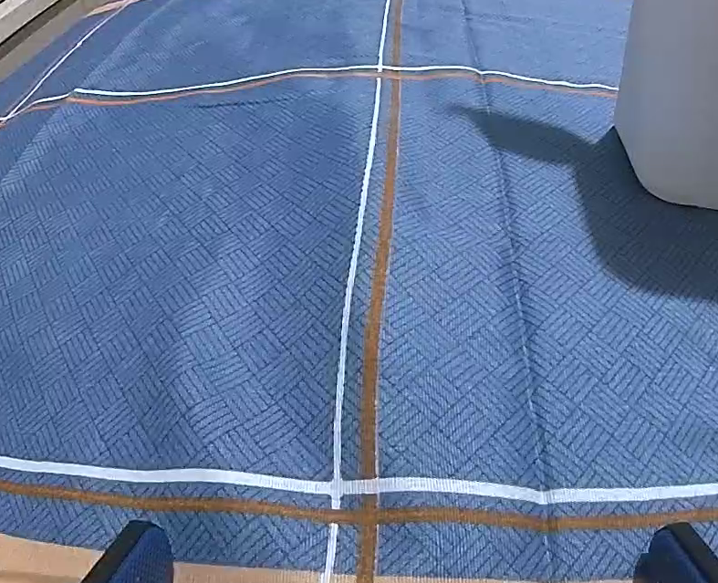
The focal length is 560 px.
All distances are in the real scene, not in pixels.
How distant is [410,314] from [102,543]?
0.319ft

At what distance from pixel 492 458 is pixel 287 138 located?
149 mm

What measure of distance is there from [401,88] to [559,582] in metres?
0.21

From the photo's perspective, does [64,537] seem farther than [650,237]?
No

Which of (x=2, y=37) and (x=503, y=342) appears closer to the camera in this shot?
(x=503, y=342)

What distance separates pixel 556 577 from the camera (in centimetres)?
9.9

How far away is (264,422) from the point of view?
12.9 centimetres

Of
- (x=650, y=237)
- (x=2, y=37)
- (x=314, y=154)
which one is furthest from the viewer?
(x=2, y=37)

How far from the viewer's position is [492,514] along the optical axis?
0.11 m

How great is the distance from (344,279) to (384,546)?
77 mm

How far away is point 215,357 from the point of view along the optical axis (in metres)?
0.14

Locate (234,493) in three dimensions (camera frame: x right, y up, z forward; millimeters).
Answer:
(-28, -44, 117)

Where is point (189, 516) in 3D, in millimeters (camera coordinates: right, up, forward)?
(-39, -49, 113)

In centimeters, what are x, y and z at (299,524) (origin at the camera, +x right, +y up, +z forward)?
(-1.3, -4.9, 11.1)

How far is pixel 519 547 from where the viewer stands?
104 millimetres

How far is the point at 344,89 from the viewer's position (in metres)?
0.24

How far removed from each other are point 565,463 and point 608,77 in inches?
8.67

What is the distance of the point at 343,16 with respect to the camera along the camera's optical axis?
1.040ft

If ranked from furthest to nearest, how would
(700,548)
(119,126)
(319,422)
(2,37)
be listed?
(2,37) > (119,126) > (319,422) > (700,548)

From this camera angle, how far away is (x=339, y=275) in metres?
0.16

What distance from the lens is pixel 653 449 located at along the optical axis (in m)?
0.12

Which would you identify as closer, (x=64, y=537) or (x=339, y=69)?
(x=64, y=537)

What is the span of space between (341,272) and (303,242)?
19 millimetres
